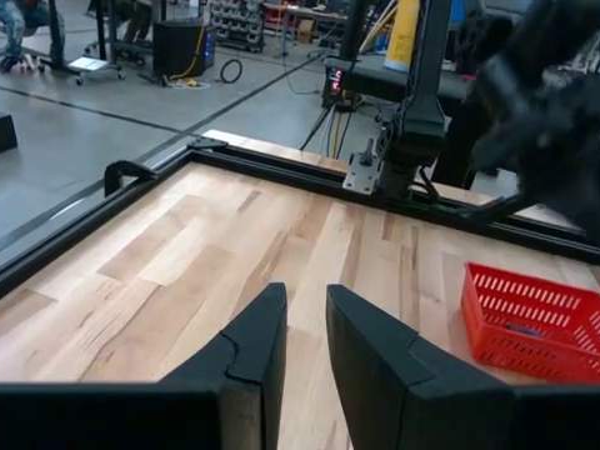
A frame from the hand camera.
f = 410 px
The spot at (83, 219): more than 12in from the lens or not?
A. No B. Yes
B
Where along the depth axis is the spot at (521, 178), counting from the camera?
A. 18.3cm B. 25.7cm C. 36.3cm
C
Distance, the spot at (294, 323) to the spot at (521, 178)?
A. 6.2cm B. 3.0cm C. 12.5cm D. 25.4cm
D
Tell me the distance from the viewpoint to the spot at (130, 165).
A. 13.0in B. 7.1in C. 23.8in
C
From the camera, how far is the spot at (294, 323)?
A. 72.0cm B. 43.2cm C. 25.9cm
B
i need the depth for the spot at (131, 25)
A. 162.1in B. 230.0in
A
